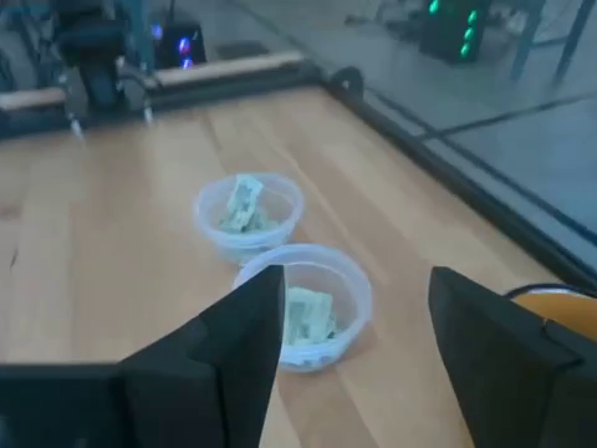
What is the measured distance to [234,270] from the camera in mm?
397

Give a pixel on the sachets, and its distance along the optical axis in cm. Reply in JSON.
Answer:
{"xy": [309, 310], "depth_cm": 33.3}

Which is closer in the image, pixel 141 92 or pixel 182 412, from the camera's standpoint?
pixel 182 412

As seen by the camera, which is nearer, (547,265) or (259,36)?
(547,265)

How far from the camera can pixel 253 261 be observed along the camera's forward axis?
33.6 cm

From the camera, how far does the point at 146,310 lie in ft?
1.184

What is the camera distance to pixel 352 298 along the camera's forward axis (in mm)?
337

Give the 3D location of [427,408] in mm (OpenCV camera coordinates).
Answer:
(92, 132, 282)

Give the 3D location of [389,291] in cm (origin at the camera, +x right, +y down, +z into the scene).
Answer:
(8.6, 6.3, 37.1)

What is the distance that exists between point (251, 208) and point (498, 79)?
3264 mm

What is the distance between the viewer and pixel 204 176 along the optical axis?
537 millimetres

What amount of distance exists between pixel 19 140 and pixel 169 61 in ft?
7.281

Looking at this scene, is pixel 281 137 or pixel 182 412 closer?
pixel 182 412

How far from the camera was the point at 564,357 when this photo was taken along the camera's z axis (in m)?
0.058

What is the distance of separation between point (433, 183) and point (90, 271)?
406 mm

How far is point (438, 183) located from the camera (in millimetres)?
510

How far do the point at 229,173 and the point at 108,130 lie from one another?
0.822 ft

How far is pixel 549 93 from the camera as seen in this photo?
2788 millimetres
